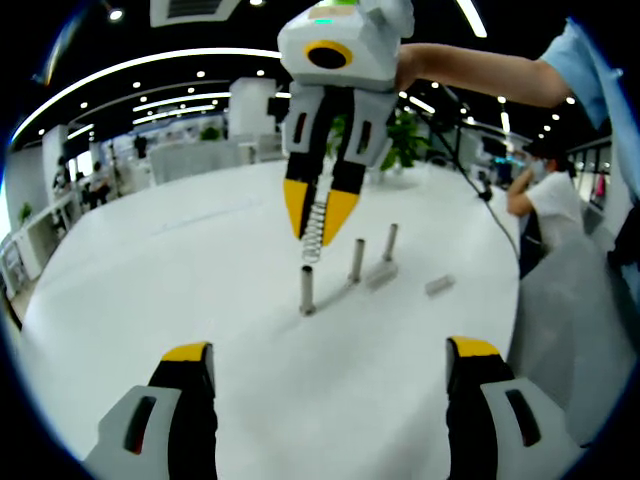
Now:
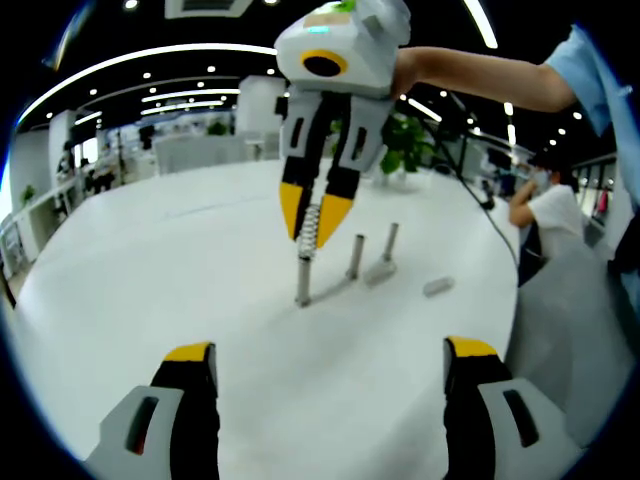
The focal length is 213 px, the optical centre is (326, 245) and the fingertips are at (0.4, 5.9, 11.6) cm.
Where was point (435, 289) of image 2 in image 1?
[437, 287]
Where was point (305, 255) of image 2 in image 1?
[307, 265]
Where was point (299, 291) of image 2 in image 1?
[303, 299]
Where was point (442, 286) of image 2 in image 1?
[444, 284]
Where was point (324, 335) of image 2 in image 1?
[329, 342]
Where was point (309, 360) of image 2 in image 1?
[316, 368]
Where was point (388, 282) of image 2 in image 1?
[390, 284]
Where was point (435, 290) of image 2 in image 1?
[437, 289]
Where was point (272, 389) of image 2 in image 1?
[280, 397]
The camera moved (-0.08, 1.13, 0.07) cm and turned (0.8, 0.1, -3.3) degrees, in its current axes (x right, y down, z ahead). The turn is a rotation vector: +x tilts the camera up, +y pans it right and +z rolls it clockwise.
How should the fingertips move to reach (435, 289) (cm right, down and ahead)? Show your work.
In image 1: (437, 287)
Lens distortion: too large to triangulate
Estimated depth: about 24.7 cm
Right of the camera: about 14.1 cm
Down from the camera: about 5.8 cm
Offset = (right, down, depth) - fingertips = (14.1, 5.8, 24.7) - (0.4, 5.9, 11.6) = (13.7, -0.1, 13.1) cm
Between the fingers? no
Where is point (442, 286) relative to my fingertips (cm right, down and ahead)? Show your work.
In image 1: (444, 284)
Lens distortion: too large to triangulate
Estimated depth: about 25.2 cm
Right of the camera: about 15.5 cm
Down from the camera: about 5.6 cm
Offset = (right, down, depth) - fingertips = (15.5, 5.6, 25.2) - (0.4, 5.9, 11.6) = (15.1, -0.3, 13.6) cm
Between the fingers? no
